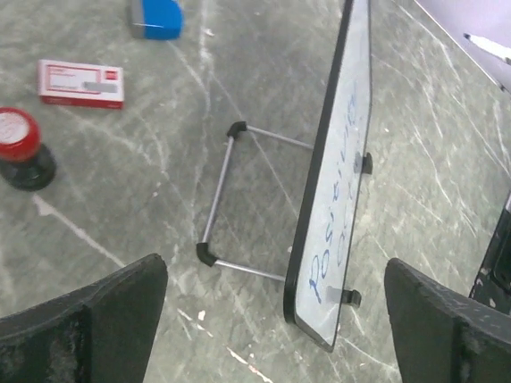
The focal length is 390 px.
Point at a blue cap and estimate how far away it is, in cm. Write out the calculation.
Pixel: (155, 17)
Edge pixels: (129, 20), (181, 20)
Span in the image = 181 - 129 = 52 px
Physical span ≈ 5.2 cm
Distance from the camera = focal length · physical span / span in the image = 390 · 5.2 / 52 = 39.0 cm
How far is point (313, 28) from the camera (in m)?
0.509
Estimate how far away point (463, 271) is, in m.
0.494
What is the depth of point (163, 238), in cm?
35.6
